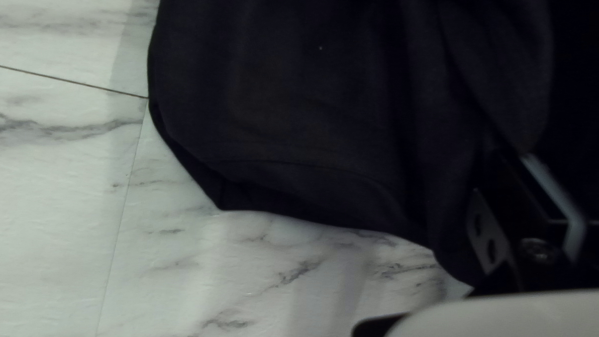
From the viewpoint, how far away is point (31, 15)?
0.24 meters

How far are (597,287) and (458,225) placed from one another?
0.196 feet

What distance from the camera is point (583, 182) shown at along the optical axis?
44.1cm

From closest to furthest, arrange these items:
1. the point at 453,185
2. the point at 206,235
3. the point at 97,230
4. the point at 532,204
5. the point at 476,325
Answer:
the point at 476,325 < the point at 532,204 < the point at 453,185 < the point at 97,230 < the point at 206,235

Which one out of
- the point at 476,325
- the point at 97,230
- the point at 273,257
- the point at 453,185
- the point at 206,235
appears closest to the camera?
the point at 476,325

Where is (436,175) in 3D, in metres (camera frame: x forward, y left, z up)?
(0.171, -0.045, -0.002)

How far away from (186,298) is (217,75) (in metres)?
0.14

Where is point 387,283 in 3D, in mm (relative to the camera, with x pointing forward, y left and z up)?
(382, -65, -85)

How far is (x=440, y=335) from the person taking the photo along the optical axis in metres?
0.07

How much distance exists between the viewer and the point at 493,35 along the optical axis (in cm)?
15.6

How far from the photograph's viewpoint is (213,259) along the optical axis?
0.32 m

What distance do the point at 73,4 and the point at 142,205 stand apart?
10.7 cm

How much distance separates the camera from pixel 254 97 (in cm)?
24.0

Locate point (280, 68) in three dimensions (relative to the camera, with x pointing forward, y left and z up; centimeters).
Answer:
(23.9, 0.8, 4.5)

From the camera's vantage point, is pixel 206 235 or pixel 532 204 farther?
pixel 206 235

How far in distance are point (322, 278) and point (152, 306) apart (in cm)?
11.3

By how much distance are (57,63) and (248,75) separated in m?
0.09

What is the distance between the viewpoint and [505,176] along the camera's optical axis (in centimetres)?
14.3

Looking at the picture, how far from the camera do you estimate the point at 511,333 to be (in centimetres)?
7.4

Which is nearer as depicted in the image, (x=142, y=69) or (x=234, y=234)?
(x=142, y=69)

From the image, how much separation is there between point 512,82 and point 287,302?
237mm

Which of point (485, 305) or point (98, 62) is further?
point (98, 62)

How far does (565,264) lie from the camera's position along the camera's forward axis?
10.8cm
